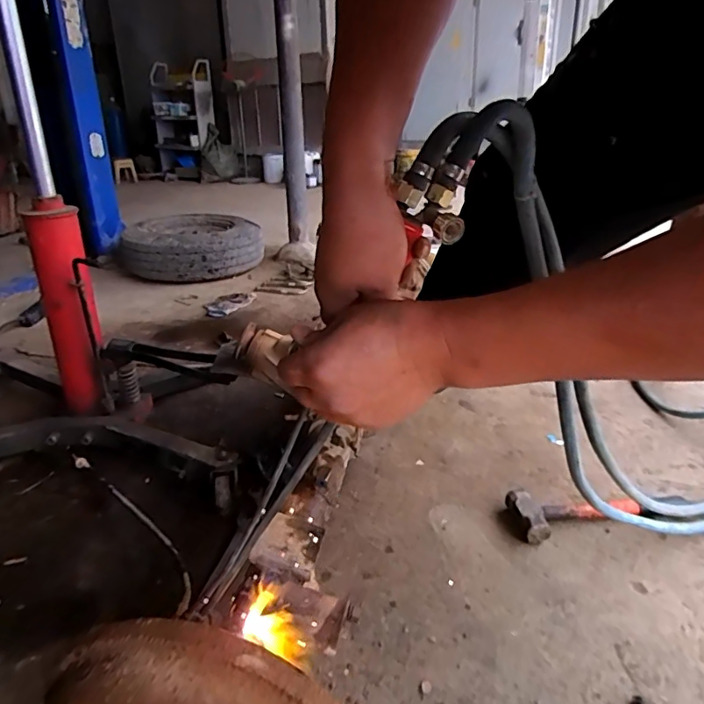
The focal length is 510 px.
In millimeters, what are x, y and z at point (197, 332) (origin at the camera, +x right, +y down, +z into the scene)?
(-535, -73, 1743)

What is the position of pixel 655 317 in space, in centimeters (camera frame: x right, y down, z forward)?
(14.8, -1.8, 25.4)

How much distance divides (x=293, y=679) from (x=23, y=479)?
0.900m

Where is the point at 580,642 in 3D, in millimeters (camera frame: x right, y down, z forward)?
(319, 402, 767)

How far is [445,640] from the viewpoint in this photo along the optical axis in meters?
0.767

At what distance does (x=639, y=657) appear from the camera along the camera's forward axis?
741 millimetres

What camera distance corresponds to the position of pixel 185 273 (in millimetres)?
2161

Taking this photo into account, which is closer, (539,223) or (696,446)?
(539,223)

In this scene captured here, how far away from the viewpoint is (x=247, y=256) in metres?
2.335

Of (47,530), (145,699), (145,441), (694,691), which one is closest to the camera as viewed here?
(145,699)

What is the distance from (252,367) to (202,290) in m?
1.120

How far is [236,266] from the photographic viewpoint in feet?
7.481

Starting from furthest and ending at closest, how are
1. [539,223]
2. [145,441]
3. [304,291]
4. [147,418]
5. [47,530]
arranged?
[304,291], [147,418], [145,441], [47,530], [539,223]

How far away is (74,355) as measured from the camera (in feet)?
3.715

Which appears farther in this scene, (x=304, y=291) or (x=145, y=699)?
(x=304, y=291)

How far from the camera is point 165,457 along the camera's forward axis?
110.1cm

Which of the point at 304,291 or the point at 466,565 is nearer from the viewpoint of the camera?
the point at 466,565

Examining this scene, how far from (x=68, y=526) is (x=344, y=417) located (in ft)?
2.718

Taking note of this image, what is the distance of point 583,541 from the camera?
926 millimetres

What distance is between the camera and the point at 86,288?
3.521 feet

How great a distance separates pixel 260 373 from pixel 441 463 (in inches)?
17.41

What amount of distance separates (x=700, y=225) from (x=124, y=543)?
954 mm

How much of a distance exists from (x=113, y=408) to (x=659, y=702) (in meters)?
1.112
